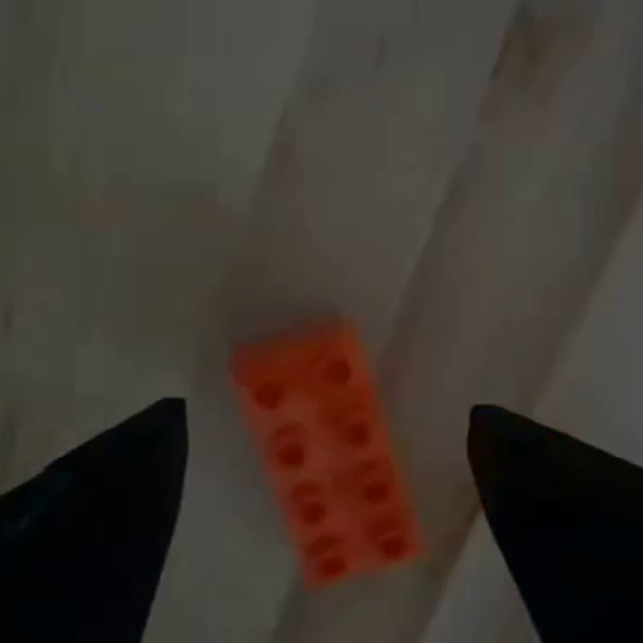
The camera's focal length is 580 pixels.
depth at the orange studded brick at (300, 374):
0.14 m.
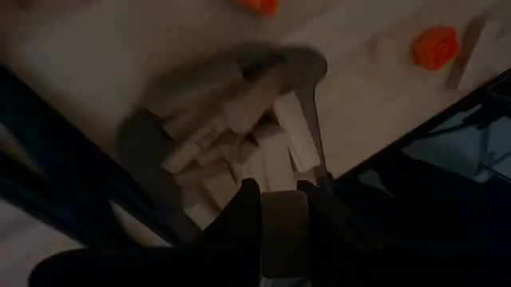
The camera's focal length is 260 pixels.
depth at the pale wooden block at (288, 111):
0.21 m.
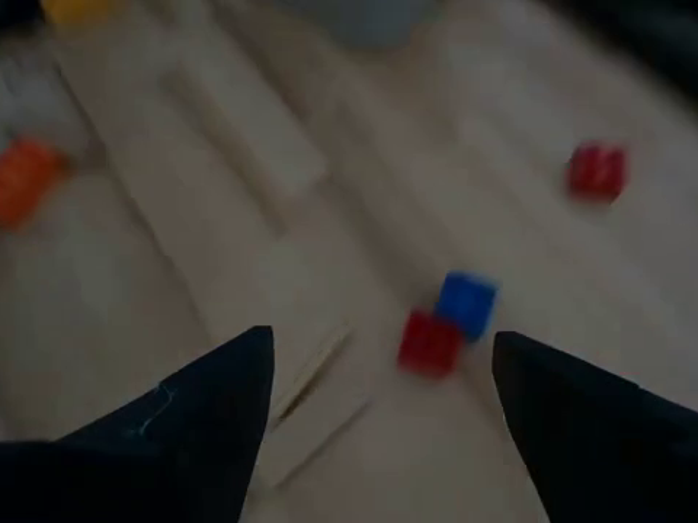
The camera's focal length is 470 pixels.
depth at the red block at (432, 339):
0.28 m.
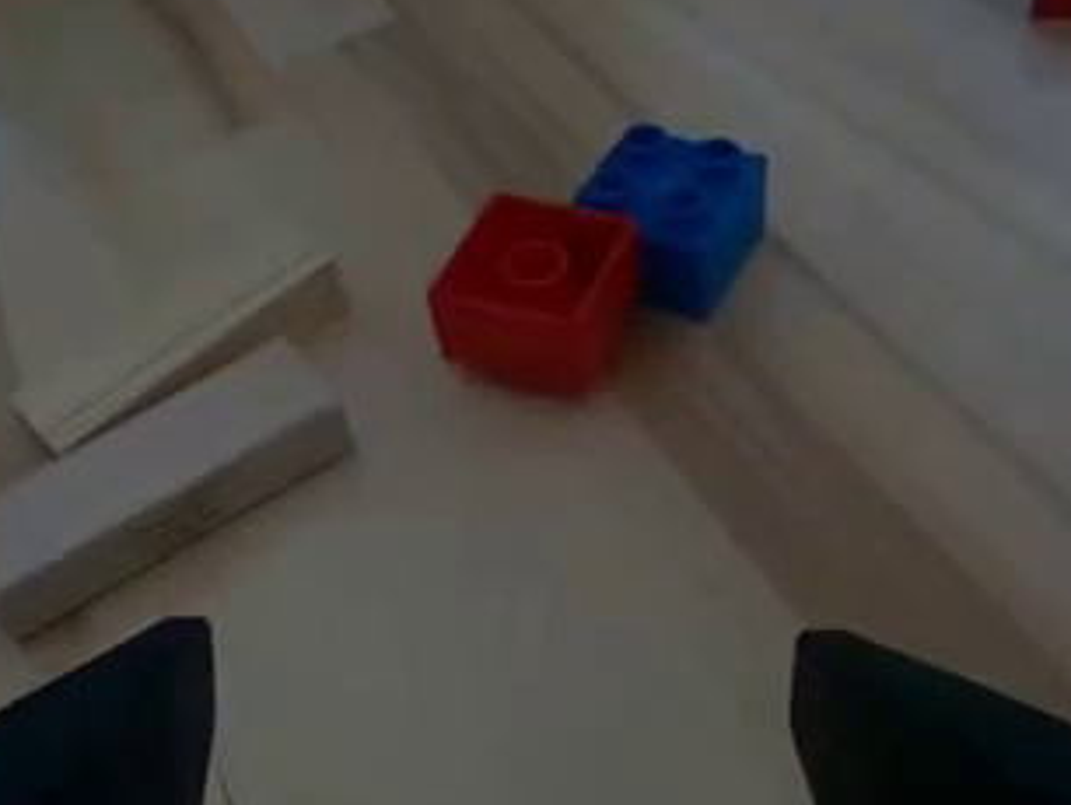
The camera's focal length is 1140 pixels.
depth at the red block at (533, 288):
0.22 m.
